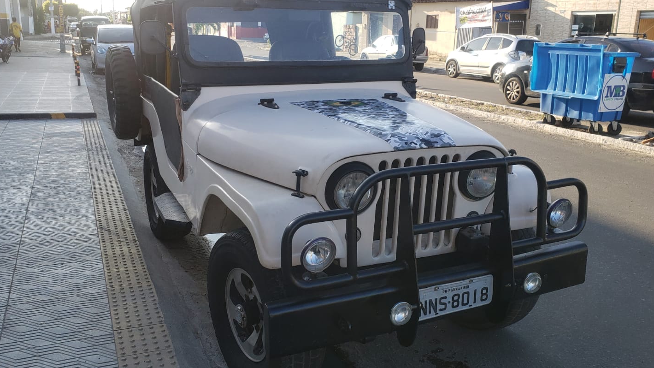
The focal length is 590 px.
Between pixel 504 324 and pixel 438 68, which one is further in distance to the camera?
pixel 438 68

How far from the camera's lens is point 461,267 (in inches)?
110

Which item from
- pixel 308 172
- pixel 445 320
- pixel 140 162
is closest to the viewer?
pixel 308 172

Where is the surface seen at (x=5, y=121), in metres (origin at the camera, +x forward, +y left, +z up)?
(10.28, 5.64, 1.09)

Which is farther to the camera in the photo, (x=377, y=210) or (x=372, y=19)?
(x=372, y=19)

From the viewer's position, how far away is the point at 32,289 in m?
4.01

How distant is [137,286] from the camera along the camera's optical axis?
415 cm

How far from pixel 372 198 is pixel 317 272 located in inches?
17.3

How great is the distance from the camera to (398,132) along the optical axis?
3012mm

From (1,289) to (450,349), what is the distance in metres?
3.00

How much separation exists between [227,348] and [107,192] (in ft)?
12.7

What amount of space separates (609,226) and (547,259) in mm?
3196

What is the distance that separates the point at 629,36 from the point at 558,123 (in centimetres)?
786

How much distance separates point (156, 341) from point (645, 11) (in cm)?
2478

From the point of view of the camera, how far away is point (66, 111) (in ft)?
36.6

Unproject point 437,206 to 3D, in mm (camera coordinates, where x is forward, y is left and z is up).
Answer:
(2980, -557, -115)

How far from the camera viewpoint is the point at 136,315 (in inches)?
147

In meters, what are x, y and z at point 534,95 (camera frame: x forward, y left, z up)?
(14.36, -5.04, 2.14)

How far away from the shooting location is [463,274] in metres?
2.71

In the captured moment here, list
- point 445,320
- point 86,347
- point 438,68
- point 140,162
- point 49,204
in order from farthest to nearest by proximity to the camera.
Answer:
point 438,68
point 140,162
point 49,204
point 445,320
point 86,347

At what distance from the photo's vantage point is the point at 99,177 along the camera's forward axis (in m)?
7.03

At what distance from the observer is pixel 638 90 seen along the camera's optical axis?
11058 millimetres
